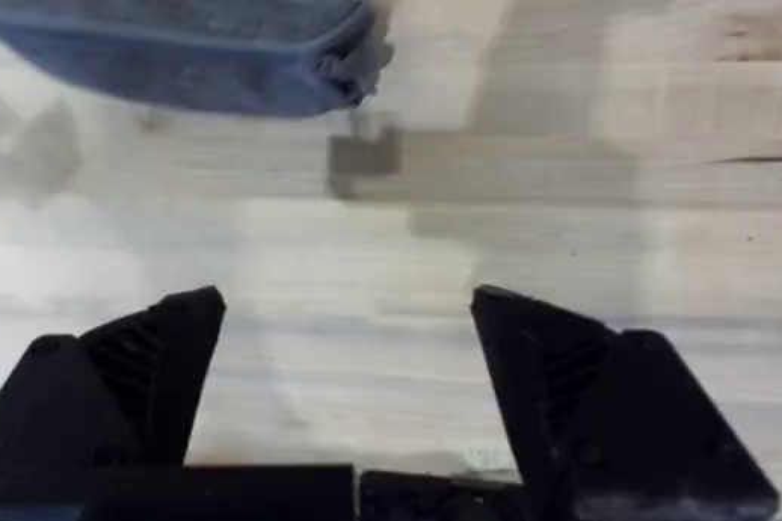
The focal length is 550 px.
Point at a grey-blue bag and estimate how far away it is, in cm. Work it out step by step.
Pixel: (258, 58)
Edge pixels: (26, 58), (375, 58)
Span in the image = 375 - 26 = 349 px
True span ≈ 20.5 cm
Distance = focal length · true span / span in the image = 550 · 20.5 / 349 = 32.3 cm
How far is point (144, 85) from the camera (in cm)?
33.0
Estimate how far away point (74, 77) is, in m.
0.331
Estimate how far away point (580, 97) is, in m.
0.345
